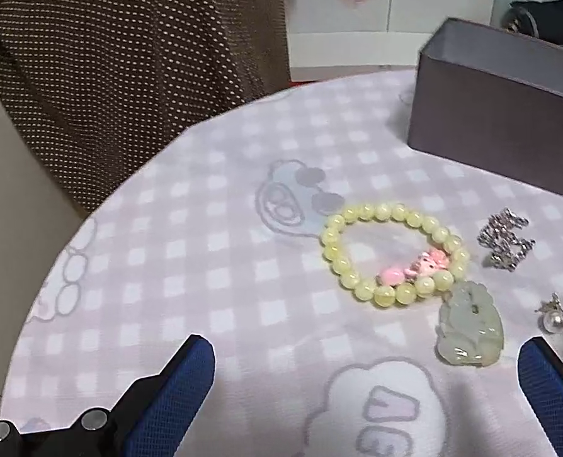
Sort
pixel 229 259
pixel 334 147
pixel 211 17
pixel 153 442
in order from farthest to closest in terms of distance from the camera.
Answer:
pixel 211 17 → pixel 334 147 → pixel 229 259 → pixel 153 442

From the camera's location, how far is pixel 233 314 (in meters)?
0.18

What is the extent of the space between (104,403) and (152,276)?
71 millimetres

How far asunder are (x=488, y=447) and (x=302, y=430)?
7.4 cm

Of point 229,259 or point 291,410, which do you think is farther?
point 229,259

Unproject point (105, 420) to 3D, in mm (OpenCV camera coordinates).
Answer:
(-41, 41, 72)

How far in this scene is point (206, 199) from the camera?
230 mm

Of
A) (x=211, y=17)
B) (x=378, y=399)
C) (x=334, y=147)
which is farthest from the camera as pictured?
(x=211, y=17)

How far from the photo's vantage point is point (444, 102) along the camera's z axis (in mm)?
206

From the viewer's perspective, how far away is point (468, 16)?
1.10 m

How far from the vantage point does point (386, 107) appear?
27.6 cm

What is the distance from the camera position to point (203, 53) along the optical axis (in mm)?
529

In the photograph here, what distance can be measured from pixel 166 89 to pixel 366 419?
1.807 feet

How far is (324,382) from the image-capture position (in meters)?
0.15

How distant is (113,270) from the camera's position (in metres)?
0.20

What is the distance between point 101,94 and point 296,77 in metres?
0.59

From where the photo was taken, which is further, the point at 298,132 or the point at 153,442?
the point at 298,132

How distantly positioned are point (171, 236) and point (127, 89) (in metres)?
0.48

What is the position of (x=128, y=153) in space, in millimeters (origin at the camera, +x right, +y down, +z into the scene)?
(-295, -139, 687)

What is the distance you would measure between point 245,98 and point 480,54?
417mm

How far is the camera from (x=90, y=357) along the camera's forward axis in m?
0.17

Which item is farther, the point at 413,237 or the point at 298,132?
the point at 298,132

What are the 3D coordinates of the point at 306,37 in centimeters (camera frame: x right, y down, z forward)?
(5.8, -63.6, 118.3)
